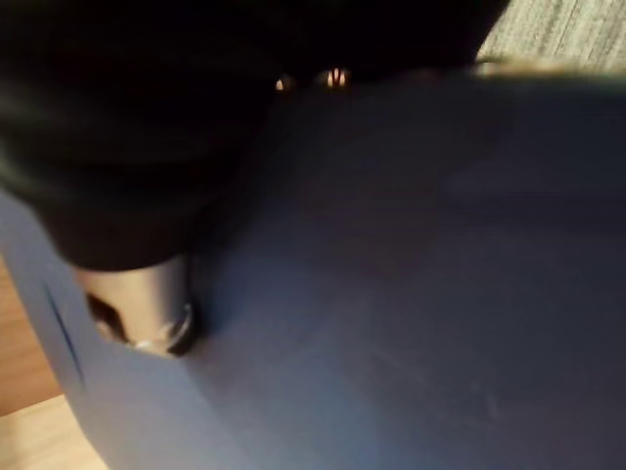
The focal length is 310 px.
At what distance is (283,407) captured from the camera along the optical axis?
0.090 m

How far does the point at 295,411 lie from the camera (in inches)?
3.42

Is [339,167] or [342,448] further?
[342,448]

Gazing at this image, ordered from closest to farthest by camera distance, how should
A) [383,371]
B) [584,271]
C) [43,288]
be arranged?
[584,271], [383,371], [43,288]

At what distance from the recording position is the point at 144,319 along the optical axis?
83mm

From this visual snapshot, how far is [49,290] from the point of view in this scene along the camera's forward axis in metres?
0.167

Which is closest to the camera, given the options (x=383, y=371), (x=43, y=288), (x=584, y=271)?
(x=584, y=271)

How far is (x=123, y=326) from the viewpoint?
0.277 feet

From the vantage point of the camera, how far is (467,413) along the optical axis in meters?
0.060

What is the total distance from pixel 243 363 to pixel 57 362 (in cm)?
18.8

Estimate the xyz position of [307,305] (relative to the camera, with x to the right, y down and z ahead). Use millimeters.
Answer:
(2, 13, 73)

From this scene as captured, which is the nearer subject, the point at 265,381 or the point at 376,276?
the point at 376,276

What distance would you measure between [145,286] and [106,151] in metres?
0.036

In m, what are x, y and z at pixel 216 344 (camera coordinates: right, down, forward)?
(-0.026, 0.030, 0.097)

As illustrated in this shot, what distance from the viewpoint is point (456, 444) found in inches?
2.50

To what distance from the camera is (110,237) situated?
0.065m

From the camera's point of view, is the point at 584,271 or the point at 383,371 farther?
the point at 383,371

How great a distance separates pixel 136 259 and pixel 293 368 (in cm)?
4.8

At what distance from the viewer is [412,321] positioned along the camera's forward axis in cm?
6.0

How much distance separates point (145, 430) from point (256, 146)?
15.9 cm

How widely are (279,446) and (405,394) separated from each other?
0.051 meters

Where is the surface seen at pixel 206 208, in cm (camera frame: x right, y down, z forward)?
(-2.4, -1.1, 8.1)

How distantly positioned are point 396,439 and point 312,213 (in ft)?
0.180
